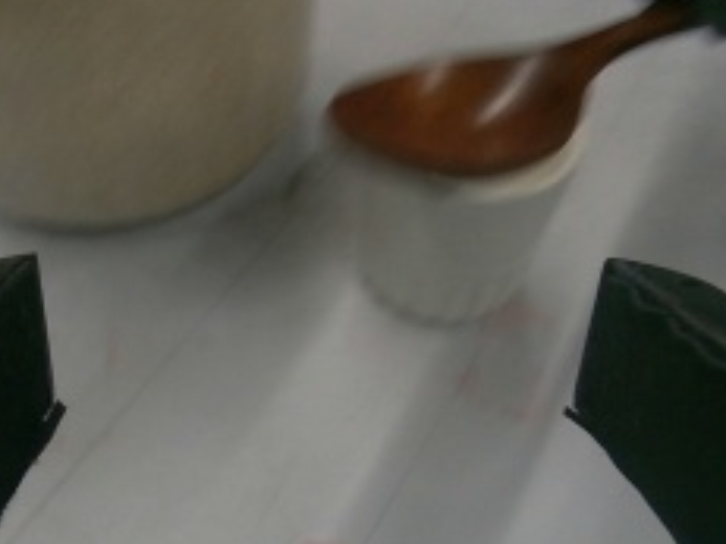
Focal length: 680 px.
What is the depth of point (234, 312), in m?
0.257
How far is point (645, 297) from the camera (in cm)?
8.6
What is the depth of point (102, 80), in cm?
20.1
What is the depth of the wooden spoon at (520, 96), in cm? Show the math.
Physical span ≈ 2.9 cm
Opposite edges: (510, 55), (537, 158)
Span in the image = √((537 − 510)² + (158 − 55)²) = 106 px
Distance from the camera = focal length × physical span / span in the image = 680 × 2.9 / 106 = 18.6 cm
